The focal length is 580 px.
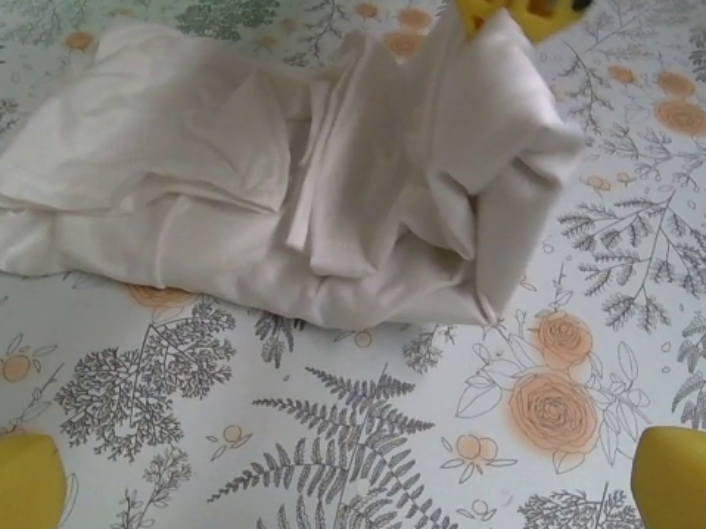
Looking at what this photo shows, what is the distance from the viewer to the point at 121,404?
24.4cm

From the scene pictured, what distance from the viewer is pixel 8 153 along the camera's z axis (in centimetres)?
27.7

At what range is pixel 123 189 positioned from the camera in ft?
0.93

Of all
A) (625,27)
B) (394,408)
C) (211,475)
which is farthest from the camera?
(625,27)

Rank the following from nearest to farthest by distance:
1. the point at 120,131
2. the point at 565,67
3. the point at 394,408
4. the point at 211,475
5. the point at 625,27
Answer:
the point at 211,475 < the point at 394,408 < the point at 120,131 < the point at 565,67 < the point at 625,27

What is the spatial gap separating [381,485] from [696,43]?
0.44m

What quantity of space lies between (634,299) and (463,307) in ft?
0.41

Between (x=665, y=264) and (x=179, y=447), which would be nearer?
(x=179, y=447)

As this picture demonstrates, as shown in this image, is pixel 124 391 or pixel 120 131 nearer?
pixel 124 391

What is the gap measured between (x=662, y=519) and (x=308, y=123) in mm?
255

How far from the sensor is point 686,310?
299mm

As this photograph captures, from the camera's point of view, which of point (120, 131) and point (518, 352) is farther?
point (120, 131)

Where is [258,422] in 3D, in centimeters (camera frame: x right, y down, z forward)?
(-4.0, 6.7, 24.5)

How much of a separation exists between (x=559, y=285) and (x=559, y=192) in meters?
0.14

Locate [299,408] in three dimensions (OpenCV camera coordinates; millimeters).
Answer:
(-23, 62, 250)

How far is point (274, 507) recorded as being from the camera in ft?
0.74

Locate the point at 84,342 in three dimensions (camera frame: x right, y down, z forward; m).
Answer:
(-0.123, 0.036, 0.260)

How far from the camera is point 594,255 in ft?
1.04

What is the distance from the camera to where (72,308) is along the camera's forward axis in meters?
0.27

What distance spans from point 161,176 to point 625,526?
0.26m

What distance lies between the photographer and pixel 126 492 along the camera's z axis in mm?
223

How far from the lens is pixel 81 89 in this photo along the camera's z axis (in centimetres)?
31.7

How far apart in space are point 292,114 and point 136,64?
10.7 centimetres
